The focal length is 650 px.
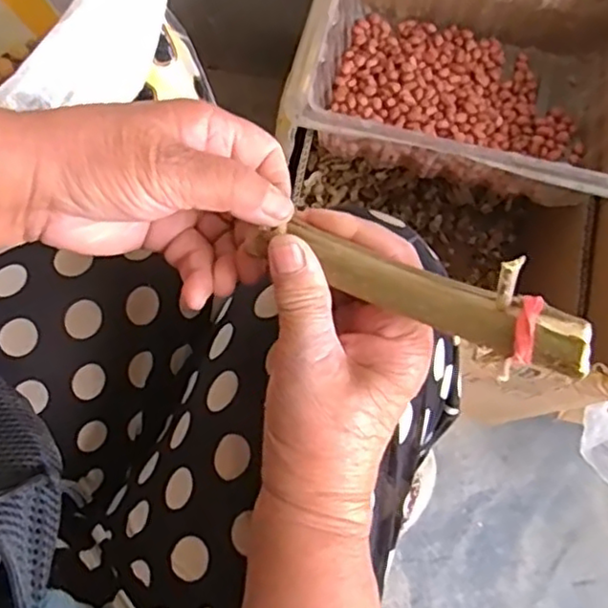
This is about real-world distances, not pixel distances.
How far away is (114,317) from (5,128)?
0.515 feet

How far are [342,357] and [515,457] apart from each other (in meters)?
0.600

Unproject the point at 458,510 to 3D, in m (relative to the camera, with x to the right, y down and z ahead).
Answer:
(0.175, 0.237, 0.780)

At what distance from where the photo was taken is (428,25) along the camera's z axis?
0.713m

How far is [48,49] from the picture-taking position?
1.265ft

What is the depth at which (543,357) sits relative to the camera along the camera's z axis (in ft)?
0.789

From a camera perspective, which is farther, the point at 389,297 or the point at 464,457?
the point at 464,457

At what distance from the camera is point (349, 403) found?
0.268 metres

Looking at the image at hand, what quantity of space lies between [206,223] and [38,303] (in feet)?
0.409

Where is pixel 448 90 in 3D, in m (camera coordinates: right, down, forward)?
(0.148, -0.221, 0.679)

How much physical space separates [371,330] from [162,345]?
0.170 metres

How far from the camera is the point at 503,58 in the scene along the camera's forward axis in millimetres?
711

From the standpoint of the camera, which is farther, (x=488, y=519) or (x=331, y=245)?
(x=488, y=519)

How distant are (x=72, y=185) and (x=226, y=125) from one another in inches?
3.02

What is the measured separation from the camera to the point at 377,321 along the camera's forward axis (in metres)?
0.283

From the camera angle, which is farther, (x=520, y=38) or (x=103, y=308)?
(x=520, y=38)

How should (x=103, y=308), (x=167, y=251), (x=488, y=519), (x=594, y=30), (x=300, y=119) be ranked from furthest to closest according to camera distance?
(x=488, y=519) > (x=594, y=30) > (x=300, y=119) > (x=103, y=308) > (x=167, y=251)

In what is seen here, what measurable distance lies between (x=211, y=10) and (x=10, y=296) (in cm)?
56.3

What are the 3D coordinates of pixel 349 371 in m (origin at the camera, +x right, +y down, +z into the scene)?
(0.018, 0.028, 0.274)

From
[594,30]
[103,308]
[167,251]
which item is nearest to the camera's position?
[167,251]

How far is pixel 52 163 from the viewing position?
252mm

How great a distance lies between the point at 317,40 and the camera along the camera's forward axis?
59.0 centimetres

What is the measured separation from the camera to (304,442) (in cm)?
27.0
